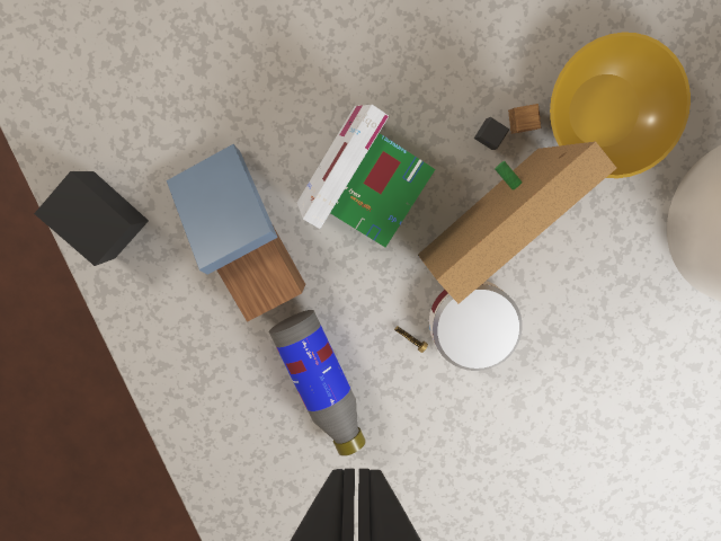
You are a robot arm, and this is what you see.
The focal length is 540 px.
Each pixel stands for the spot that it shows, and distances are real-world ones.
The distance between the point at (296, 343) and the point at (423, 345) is 12.7 cm.
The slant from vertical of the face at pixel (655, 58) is 31°.
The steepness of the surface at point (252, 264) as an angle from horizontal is 0°.
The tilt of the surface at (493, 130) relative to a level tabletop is 0°.
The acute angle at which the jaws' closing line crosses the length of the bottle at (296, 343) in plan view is 66°.
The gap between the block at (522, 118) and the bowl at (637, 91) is 1.0 cm.
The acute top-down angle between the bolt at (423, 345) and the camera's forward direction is 50°.
